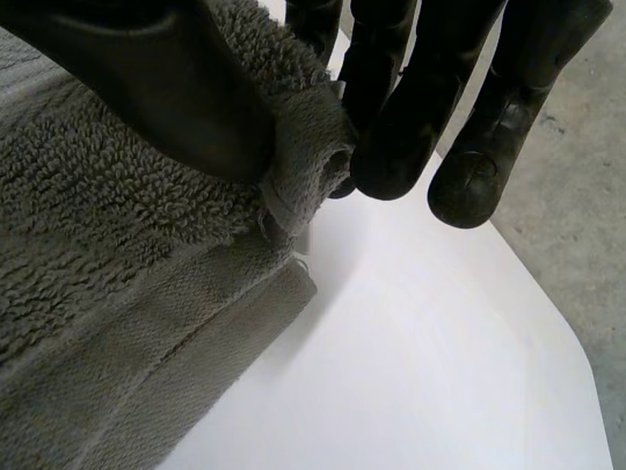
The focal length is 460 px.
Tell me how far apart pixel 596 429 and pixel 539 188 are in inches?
9.19

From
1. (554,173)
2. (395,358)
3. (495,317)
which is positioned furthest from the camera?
(554,173)

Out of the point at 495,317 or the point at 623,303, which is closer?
the point at 495,317

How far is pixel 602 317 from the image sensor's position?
49.5 cm

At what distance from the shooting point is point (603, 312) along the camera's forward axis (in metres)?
0.49

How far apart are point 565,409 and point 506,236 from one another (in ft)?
0.69

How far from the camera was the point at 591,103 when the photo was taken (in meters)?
0.43

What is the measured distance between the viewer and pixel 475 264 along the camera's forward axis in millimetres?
370

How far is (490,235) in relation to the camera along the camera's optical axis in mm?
466

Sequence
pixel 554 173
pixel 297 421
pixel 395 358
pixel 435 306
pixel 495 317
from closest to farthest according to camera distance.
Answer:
1. pixel 297 421
2. pixel 395 358
3. pixel 435 306
4. pixel 495 317
5. pixel 554 173

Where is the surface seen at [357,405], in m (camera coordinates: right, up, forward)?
(0.017, -0.064, 0.171)

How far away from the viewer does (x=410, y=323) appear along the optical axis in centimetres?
23.1

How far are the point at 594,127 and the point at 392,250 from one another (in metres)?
0.30

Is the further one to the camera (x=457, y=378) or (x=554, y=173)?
(x=554, y=173)

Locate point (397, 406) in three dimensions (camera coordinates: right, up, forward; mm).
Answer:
(34, -70, 187)

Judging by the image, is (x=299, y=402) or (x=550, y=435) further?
(x=550, y=435)

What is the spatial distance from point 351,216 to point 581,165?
0.32m

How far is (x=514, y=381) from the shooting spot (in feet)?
0.96

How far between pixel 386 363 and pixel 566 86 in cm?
37.4

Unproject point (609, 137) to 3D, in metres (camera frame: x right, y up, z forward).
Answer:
(0.287, 0.094, 0.432)

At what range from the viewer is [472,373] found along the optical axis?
9.96 inches

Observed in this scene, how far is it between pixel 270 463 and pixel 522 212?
1.439 ft

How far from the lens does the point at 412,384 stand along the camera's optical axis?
0.665 ft
